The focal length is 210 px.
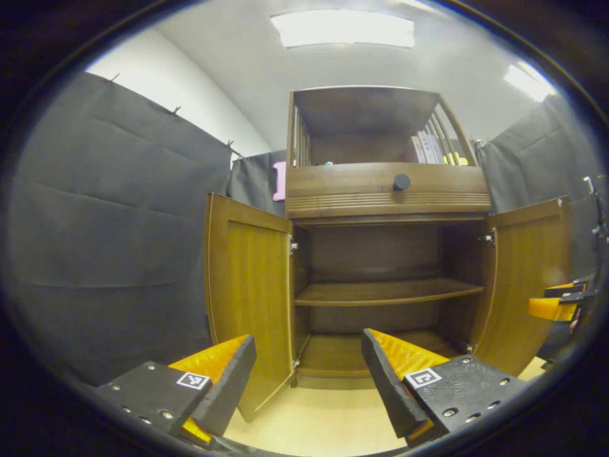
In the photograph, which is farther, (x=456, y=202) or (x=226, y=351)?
(x=456, y=202)

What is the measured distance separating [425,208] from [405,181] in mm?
63

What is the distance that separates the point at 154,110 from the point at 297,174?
1436 mm

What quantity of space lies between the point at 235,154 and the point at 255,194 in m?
0.60

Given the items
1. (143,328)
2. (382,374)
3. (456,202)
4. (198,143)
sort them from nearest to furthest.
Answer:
1. (382,374)
2. (456,202)
3. (143,328)
4. (198,143)

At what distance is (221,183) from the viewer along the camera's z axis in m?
1.53

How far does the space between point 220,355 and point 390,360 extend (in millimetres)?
98

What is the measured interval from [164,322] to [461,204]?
1363 millimetres

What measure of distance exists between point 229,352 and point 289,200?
286 mm

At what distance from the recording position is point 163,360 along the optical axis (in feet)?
2.30

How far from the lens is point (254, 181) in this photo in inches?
63.54

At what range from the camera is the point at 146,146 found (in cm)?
88.5

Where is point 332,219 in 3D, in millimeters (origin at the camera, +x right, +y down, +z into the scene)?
(47, -17, 332)

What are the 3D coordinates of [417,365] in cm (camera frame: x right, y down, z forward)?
(5.9, 8.0, 7.0)

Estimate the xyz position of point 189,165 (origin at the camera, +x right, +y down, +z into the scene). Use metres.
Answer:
(-0.820, -0.514, 1.229)

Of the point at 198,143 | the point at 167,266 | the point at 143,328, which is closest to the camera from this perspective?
the point at 143,328

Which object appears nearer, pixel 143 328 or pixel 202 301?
pixel 143 328

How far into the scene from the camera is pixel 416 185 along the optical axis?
0.30 metres

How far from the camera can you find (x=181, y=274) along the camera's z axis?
1032 millimetres

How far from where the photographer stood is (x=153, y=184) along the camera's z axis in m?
0.94

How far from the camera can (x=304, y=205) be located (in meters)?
0.34

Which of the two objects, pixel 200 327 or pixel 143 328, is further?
pixel 200 327

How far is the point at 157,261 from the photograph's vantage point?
2.987 ft
